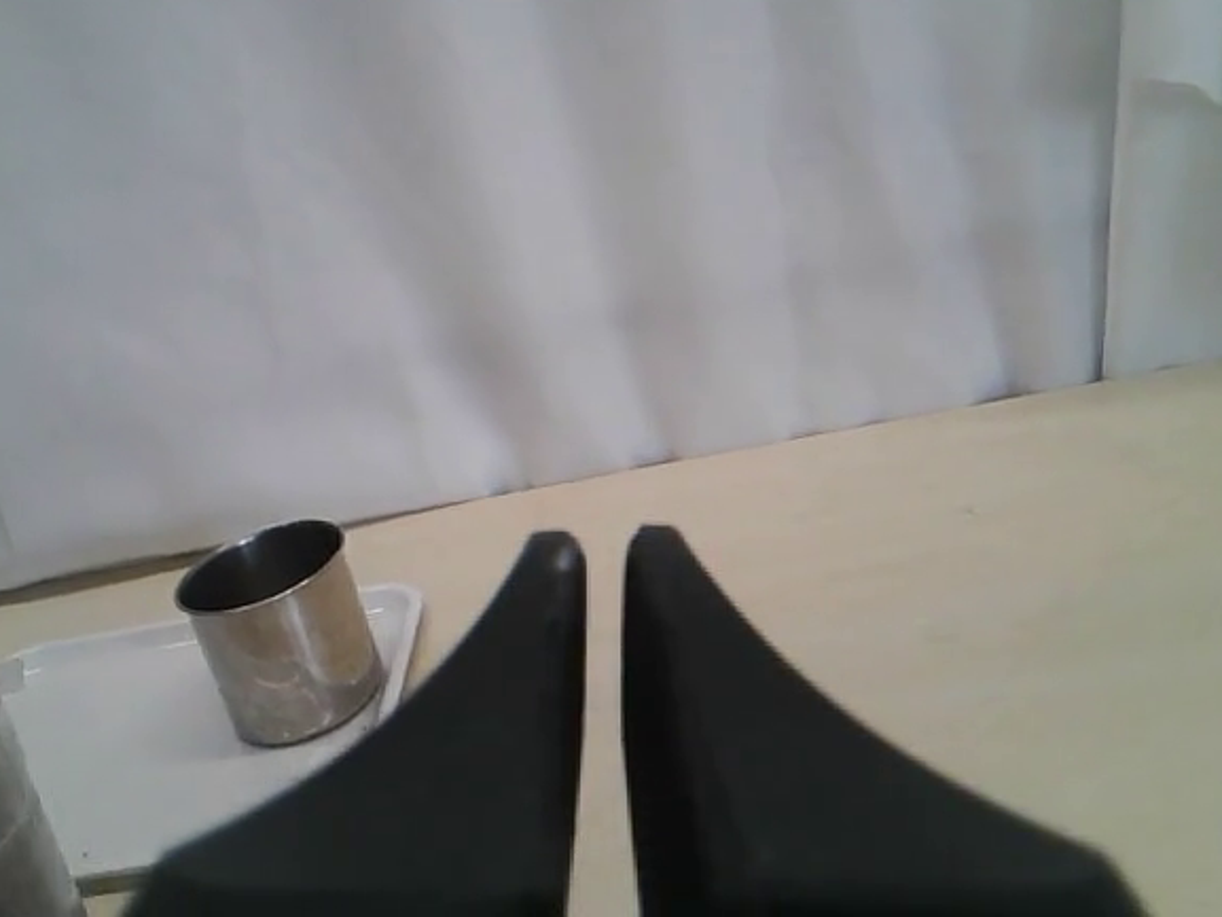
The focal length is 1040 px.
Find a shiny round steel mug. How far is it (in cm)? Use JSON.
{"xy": [270, 604], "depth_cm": 48.9}
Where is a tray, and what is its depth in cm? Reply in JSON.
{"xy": [138, 763], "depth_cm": 52.0}
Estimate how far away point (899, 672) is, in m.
0.478
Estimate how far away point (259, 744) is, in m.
0.515
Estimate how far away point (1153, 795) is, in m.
0.387
